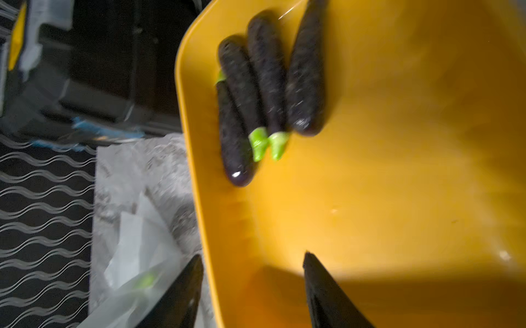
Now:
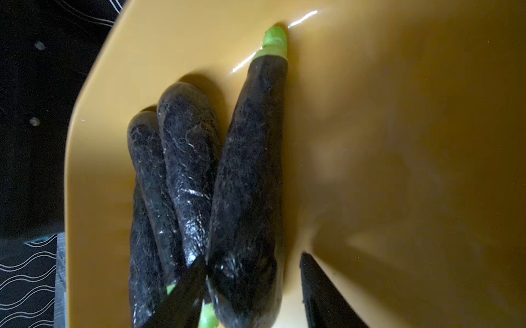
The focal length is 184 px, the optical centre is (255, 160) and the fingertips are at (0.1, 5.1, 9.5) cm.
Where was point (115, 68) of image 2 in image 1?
[227, 2]
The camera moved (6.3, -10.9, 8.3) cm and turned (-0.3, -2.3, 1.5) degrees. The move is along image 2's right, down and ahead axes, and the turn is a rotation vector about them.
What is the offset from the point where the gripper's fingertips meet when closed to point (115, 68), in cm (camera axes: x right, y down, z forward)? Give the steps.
In image 1: (227, 2)
Lens distortion: small
Without the rotation = (227, 2) rotated by (0.3, 2.3, -1.5) degrees = (230, 2)
Disparity in x = 230 - 115 = 115 px
Pixels from centre = 230 - 255 = -25 px
Depth = (focal length × move right - pixels from centre × move ahead) / disparity = (184 × 6.3 - (-25) × 8.3) / 115 = (1159.2 - (-207.5)) / 115 = 1366.7 / 115 = 11.9 cm
Right of the camera ≈ -9.0 cm
Down from the camera ≈ -5.6 cm
From the fingertips = (right, down, depth) - fingertips = (-9.0, -5.6, 11.9) - (0.1, 5.1, 9.5) = (-9.1, -10.7, 2.4) cm
If I closed now, would that point be between the fingertips? no
